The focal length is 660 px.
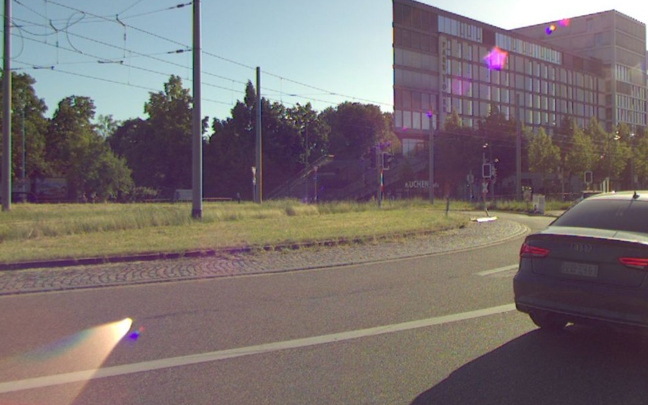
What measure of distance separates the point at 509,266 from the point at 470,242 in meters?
8.90

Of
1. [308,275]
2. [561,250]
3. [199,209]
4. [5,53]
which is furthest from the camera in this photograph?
[5,53]

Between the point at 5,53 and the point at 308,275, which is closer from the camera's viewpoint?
the point at 308,275

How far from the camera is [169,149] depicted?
6631cm

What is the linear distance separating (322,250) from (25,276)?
510cm

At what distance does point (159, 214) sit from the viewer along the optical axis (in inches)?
815

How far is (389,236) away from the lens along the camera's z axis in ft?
49.0

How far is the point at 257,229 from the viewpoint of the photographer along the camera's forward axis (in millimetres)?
14669

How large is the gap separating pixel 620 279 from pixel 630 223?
573 millimetres

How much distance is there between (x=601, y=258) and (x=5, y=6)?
2640 cm

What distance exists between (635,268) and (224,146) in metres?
63.1

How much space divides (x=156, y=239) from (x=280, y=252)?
2366 mm

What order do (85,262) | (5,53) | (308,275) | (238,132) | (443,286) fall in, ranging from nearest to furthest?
(443,286) < (308,275) < (85,262) < (5,53) < (238,132)

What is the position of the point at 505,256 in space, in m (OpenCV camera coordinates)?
(1.60, 0.46, 5.82)

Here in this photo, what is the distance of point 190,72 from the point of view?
22.2 m

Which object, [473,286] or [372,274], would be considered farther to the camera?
[372,274]

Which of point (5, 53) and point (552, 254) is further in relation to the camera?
point (5, 53)

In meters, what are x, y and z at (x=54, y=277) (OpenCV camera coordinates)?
(-3.66, 0.97, 9.16)

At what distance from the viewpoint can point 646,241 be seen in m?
5.08

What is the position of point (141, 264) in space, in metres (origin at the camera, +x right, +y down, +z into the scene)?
(-2.83, 0.91, 10.39)

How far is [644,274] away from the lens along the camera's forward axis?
16.7 feet

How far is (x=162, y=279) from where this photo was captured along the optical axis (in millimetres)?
9259

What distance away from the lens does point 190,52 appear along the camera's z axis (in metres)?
22.2
